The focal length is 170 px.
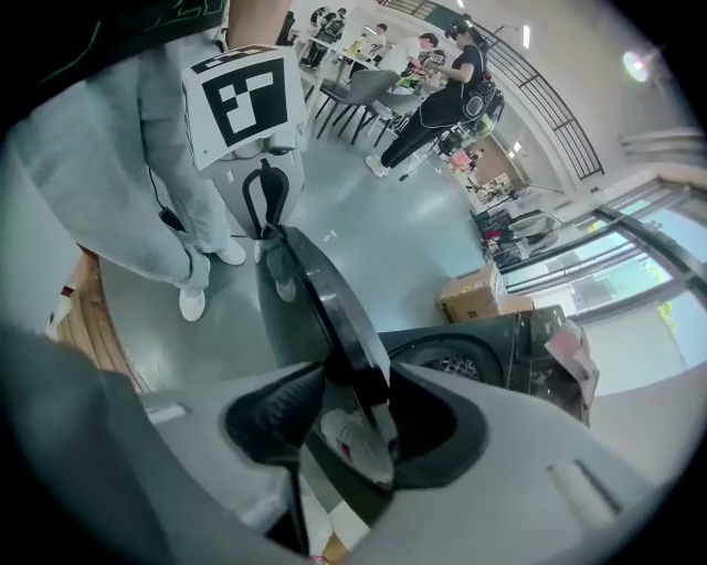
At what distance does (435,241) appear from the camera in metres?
1.671

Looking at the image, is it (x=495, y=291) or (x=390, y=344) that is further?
(x=495, y=291)

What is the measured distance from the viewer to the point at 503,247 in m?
2.071

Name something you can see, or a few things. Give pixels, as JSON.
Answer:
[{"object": "door", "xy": [319, 297]}]

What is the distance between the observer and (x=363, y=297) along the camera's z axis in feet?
3.254

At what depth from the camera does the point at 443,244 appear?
5.708 ft

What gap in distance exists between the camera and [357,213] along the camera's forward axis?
1.222m

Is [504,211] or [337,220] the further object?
[504,211]

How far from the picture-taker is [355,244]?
1.107 metres

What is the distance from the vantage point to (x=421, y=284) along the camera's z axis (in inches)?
51.51

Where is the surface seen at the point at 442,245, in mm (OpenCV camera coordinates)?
(968, -421, 1716)

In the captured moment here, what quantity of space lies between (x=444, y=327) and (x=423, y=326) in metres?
0.679

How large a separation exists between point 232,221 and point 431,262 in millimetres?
1556

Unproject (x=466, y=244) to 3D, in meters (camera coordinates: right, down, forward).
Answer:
(1.609, -0.562, 2.125)

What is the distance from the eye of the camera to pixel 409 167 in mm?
2127

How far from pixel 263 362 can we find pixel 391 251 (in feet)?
3.614

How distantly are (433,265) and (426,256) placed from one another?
0.108 metres

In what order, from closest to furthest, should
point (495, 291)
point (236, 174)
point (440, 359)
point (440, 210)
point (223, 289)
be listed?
point (236, 174), point (440, 359), point (223, 289), point (495, 291), point (440, 210)
